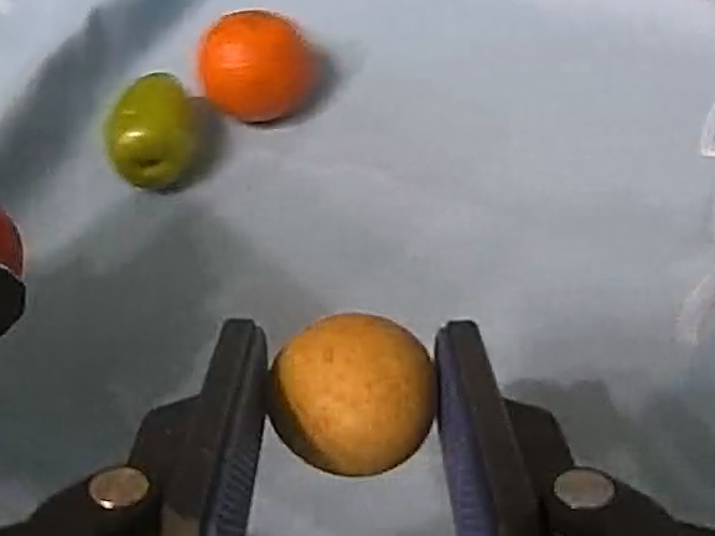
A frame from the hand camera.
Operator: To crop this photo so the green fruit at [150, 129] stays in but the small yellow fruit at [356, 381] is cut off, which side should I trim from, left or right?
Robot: Right
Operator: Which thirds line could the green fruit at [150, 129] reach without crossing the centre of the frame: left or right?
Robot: Left
